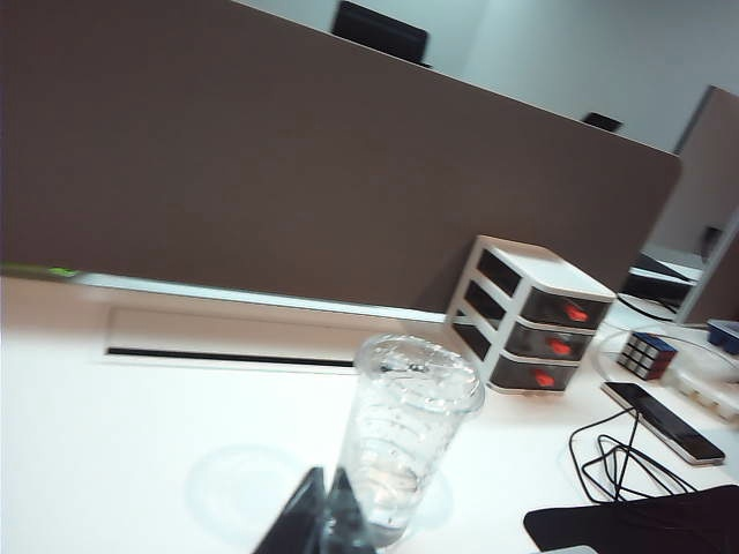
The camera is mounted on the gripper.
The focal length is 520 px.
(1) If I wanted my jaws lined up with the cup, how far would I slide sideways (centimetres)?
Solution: Right by 3.3 cm
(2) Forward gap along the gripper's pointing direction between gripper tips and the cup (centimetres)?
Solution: Approx. 20.6 cm
